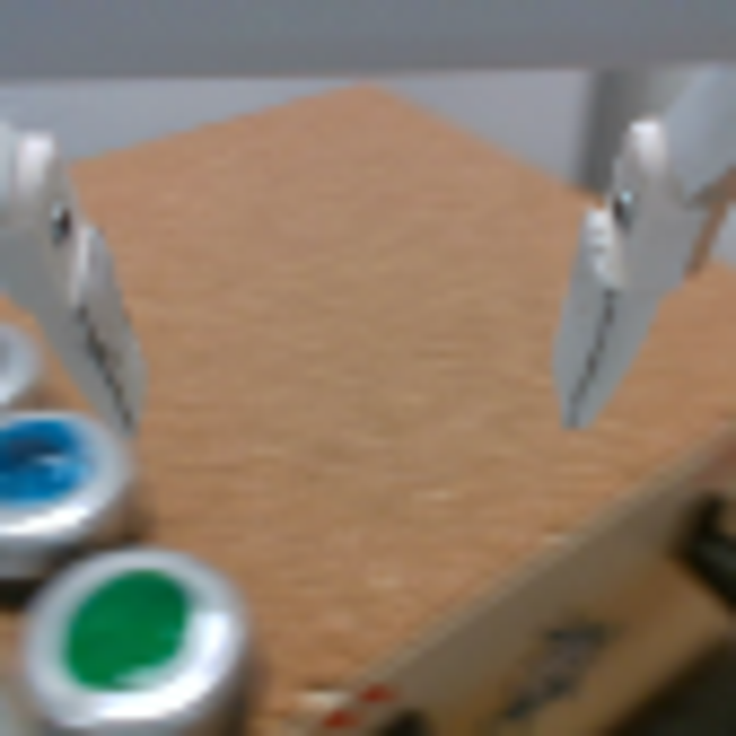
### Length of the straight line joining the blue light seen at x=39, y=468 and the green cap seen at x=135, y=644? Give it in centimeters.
8.1 centimeters.

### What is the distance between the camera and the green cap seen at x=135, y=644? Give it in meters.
0.288 meters.

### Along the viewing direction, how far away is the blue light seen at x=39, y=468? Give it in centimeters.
33.3 centimeters.

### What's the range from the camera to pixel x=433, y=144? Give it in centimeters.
60.9 centimeters.

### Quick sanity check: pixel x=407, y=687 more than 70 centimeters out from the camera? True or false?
False.

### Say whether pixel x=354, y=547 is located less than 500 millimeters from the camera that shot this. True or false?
True.

